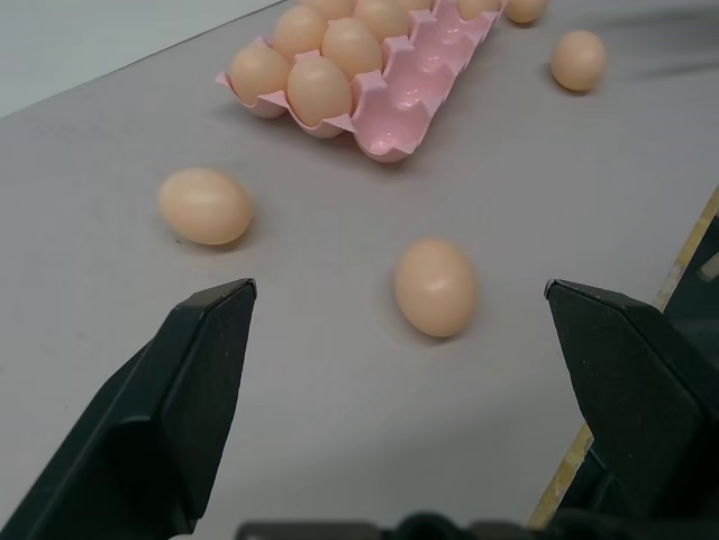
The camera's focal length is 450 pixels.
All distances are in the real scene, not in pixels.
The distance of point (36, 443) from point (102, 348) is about 4.4 cm.
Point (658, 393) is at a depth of 6.6 cm.
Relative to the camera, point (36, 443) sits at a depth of 17.7 cm.
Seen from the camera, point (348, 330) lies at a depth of 21.1 cm.
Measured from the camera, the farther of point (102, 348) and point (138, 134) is point (138, 134).
